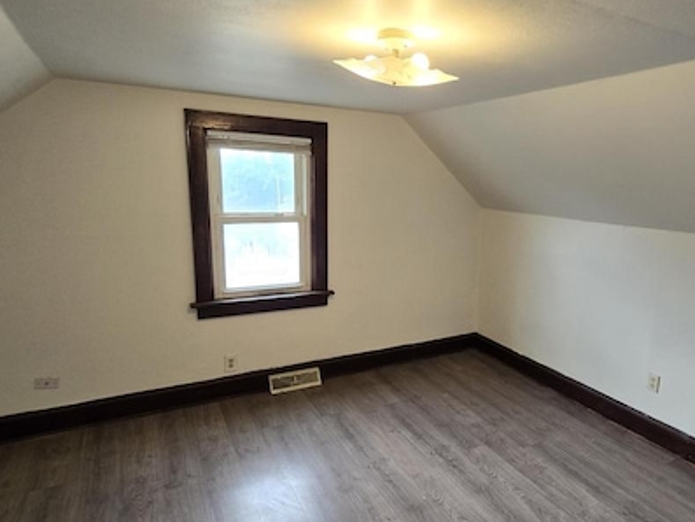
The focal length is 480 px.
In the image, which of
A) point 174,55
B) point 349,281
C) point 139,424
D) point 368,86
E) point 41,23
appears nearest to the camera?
point 41,23

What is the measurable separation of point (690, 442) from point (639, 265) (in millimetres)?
1055

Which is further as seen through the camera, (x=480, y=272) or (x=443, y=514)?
(x=480, y=272)

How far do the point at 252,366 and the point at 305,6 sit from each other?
256 cm

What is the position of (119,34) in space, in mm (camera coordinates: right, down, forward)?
(-812, -826, 1913)

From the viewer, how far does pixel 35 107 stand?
2811 mm

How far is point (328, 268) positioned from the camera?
358cm

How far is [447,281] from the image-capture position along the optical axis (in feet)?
13.3

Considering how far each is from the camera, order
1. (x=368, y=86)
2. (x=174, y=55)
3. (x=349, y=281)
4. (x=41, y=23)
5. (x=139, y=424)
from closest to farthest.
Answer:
(x=41, y=23)
(x=174, y=55)
(x=368, y=86)
(x=139, y=424)
(x=349, y=281)

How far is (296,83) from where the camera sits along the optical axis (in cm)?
264

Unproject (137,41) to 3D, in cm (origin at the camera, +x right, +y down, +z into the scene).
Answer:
(-78, -84, 199)

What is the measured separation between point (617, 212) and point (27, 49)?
305cm

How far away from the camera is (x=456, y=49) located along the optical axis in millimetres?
1792

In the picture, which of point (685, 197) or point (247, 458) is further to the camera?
point (247, 458)

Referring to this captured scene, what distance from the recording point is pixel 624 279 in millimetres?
2852

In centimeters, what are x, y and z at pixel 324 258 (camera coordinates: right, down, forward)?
(-14, -1, 355)

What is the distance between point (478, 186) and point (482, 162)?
1.40 ft

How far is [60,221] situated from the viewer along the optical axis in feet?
9.57

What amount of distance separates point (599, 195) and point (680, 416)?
138cm

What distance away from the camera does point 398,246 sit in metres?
3.80

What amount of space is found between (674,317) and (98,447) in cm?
338

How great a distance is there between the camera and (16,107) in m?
2.78
